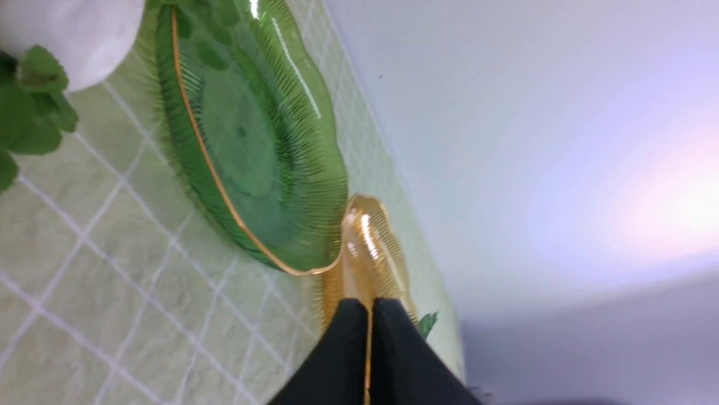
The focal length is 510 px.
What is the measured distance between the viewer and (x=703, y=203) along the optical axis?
885 mm

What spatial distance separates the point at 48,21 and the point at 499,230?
915 millimetres

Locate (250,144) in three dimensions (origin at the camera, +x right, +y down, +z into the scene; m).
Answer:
(-0.089, -0.051, 0.407)

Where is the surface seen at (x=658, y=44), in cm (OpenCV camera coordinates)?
(40.9, -22.7, 70.2)

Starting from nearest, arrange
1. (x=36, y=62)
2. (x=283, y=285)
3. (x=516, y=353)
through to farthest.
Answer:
(x=36, y=62)
(x=283, y=285)
(x=516, y=353)

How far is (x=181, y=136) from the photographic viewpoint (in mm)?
285

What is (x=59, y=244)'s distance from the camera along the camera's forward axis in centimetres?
22.4

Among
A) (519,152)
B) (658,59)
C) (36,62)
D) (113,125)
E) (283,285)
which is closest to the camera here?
(36,62)

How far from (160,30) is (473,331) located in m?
1.06

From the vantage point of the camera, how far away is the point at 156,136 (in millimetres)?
300

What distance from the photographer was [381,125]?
0.85 metres

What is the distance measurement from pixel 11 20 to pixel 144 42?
0.12 meters

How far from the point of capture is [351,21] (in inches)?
29.13

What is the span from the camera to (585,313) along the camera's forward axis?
1133 millimetres

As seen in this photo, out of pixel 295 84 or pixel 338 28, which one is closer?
pixel 295 84

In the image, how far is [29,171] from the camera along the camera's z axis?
0.714 feet

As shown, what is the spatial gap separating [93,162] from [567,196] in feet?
2.77

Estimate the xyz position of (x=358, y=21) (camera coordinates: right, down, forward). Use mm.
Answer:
(-5, -273, 739)

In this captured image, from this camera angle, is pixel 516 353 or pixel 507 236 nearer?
pixel 507 236

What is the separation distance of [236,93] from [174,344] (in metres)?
0.21

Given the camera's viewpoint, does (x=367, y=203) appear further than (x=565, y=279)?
No

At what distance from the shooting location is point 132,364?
25.0 centimetres

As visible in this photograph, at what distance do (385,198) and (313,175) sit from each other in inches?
12.14
